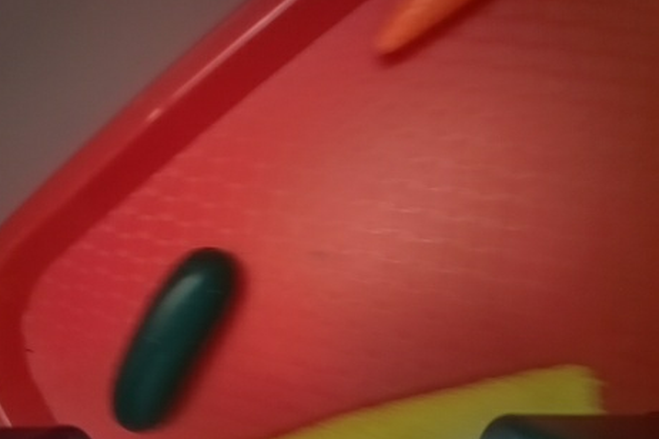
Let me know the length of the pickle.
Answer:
8.0 cm
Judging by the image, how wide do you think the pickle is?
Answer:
2.7 cm
